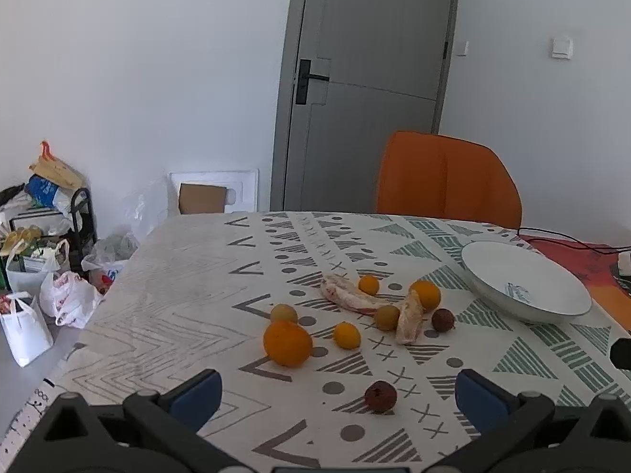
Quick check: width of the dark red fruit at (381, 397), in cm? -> Best guess: 2.6 cm.
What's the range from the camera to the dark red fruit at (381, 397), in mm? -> Depth: 258 mm.
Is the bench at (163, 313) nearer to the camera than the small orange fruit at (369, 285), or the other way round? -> Closer: the bench
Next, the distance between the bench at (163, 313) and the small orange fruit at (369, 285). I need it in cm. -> It's about 22.8 cm.
